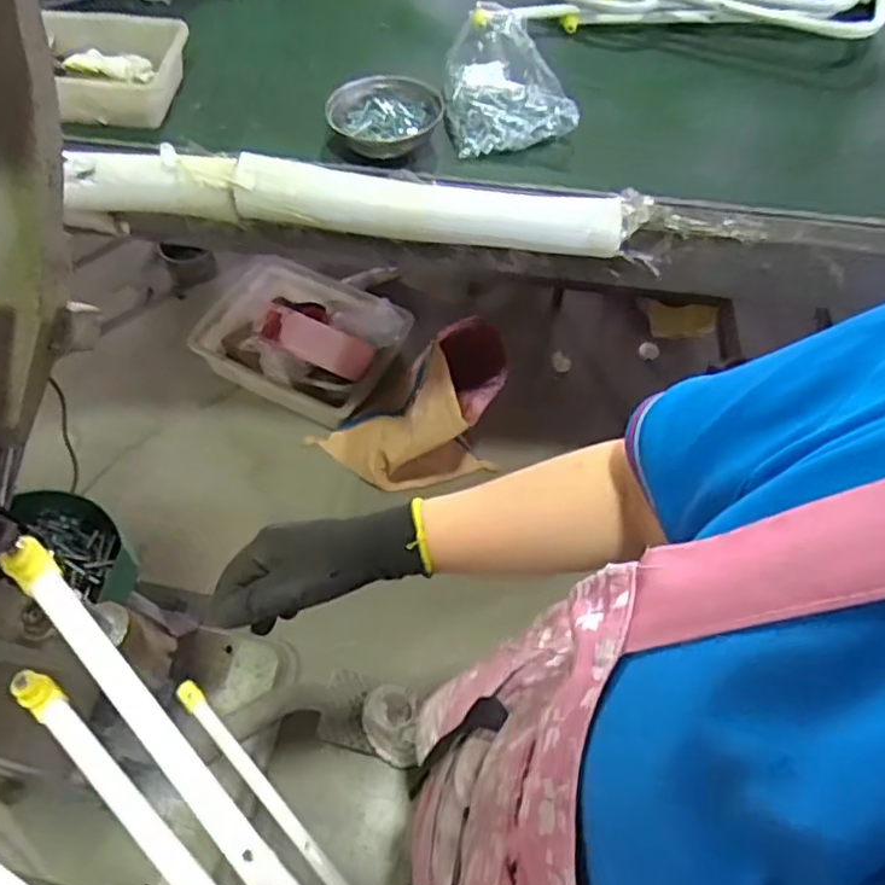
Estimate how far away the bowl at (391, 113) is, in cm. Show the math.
Opposite edges: (324, 111), (443, 111)
Real size ≈ 15.8 cm
Apparent size = 443 - 324 = 119 px
Focal length ≈ 700 px
Distance from the camera = focal length × real size / apparent size = 700 × 15.8 / 119 = 92.9 cm
